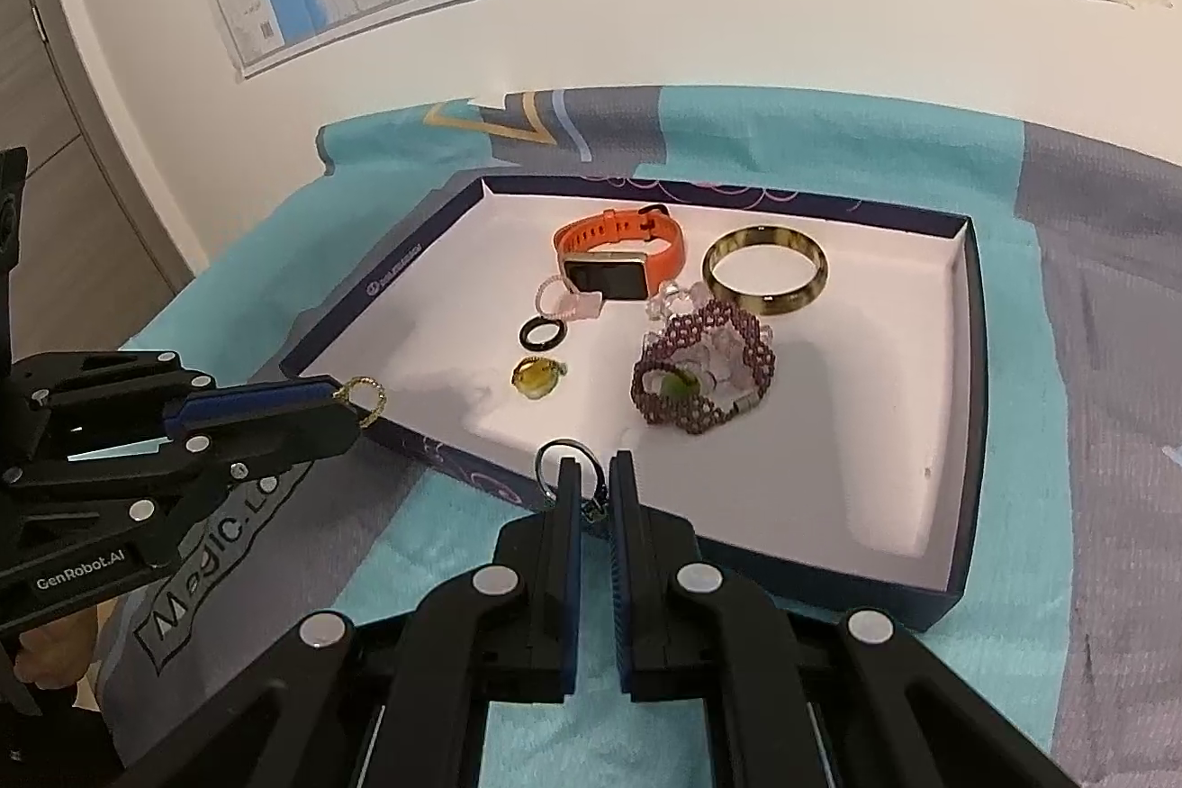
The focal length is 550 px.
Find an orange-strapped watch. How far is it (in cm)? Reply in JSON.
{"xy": [614, 273], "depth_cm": 25.9}
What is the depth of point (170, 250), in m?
1.13
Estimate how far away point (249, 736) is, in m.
0.05
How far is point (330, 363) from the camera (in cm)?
26.9
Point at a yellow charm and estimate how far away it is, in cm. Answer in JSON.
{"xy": [534, 375], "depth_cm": 23.3}
